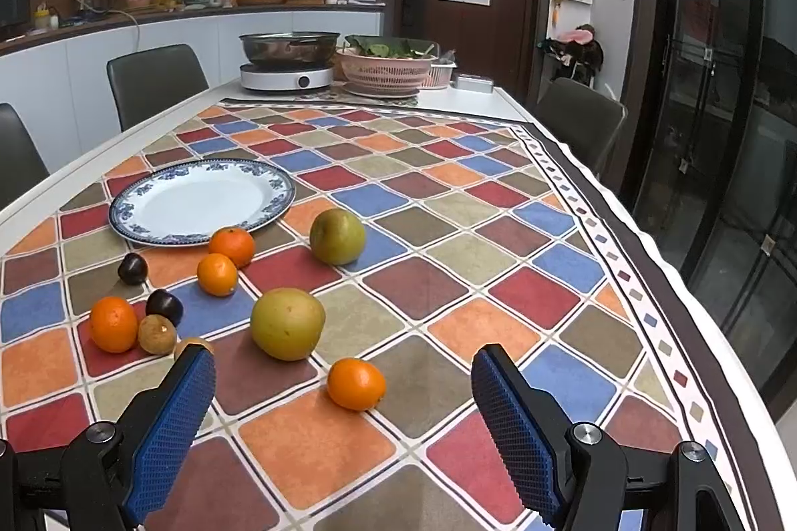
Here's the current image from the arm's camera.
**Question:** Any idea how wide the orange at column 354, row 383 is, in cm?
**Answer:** Best guess: 3 cm.

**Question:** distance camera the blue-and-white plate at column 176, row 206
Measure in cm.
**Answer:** About 45 cm.

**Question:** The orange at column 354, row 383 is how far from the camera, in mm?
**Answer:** It's about 224 mm away.

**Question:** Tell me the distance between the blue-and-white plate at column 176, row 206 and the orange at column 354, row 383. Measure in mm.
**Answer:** That's roughly 321 mm.

